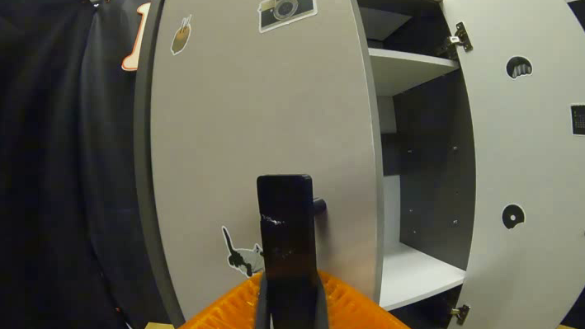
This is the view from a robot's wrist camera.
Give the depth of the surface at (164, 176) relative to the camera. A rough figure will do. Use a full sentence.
The surface at (164, 176) has a depth from the camera of 251 mm.

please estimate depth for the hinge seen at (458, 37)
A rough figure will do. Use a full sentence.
The camera is separated from the hinge seen at (458, 37) by 346 mm.

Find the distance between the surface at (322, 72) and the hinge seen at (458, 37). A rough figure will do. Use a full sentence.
The surface at (322, 72) and the hinge seen at (458, 37) are 389 mm apart.

